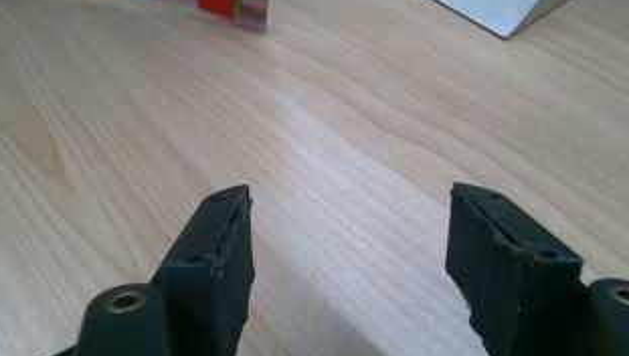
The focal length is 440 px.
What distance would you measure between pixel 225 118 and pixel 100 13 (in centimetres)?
9.9

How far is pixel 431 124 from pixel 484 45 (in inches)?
2.69

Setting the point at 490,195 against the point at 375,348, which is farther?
the point at 375,348

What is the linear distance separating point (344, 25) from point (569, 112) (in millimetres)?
114

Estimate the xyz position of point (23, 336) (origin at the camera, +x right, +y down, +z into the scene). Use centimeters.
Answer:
(-8.3, 4.5, 12.4)

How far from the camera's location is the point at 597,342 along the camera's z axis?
0.200 feet

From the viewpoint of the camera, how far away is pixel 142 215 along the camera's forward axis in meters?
0.150

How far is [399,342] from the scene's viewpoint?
12.9 cm

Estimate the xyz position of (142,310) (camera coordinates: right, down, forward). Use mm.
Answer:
(-25, 19, 63)

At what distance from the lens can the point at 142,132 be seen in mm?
173

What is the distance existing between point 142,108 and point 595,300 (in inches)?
6.65

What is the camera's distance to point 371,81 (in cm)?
20.0

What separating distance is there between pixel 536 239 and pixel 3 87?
8.14 inches

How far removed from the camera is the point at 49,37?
0.206 meters

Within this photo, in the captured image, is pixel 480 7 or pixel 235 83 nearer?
pixel 235 83

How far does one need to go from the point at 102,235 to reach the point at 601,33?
0.857ft

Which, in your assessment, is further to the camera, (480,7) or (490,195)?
(480,7)

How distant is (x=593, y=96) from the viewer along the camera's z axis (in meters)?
0.204

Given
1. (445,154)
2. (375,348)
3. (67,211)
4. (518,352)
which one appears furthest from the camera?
(445,154)

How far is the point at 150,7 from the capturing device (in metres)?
0.225

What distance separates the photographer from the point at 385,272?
0.143 m

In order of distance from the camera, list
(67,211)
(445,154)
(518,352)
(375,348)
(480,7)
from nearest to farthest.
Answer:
1. (518,352)
2. (375,348)
3. (67,211)
4. (445,154)
5. (480,7)

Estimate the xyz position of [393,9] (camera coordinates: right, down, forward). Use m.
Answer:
(0.043, -0.091, 0.238)
